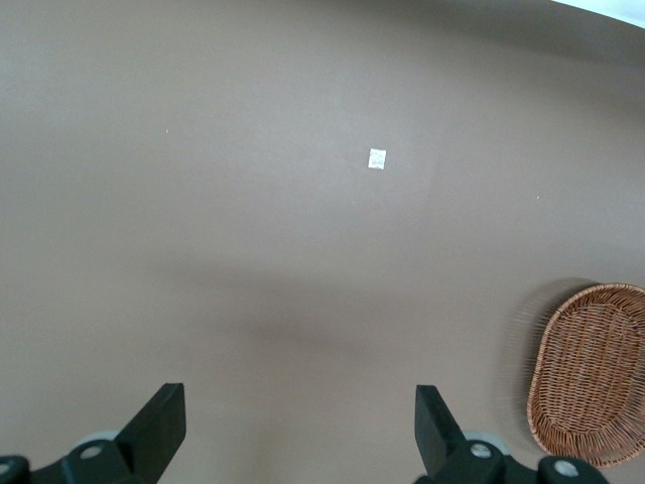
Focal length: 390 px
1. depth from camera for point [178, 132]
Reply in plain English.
Estimated at 57.2 centimetres.
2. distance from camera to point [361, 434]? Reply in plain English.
64.2 centimetres, roughly.
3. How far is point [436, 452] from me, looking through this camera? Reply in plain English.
Point [436, 452] sits about 11.0 centimetres away.
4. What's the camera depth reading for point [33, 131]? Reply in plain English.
The camera is 56.6 centimetres from point [33, 131].
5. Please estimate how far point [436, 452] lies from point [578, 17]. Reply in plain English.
My estimate is 69.8 centimetres.
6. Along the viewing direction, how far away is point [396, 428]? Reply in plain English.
I'd say 64.4 centimetres.
